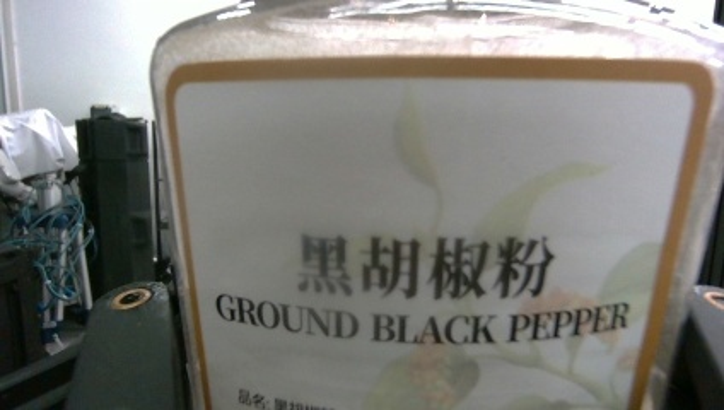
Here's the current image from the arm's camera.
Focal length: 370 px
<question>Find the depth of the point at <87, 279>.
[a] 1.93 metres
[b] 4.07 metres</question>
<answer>[a] 1.93 metres</answer>
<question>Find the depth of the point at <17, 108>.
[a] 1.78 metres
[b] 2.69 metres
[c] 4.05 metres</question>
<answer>[b] 2.69 metres</answer>
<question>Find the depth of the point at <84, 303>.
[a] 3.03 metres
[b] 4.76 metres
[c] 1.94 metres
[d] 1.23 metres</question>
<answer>[c] 1.94 metres</answer>
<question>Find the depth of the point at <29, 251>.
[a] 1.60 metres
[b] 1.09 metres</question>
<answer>[a] 1.60 metres</answer>
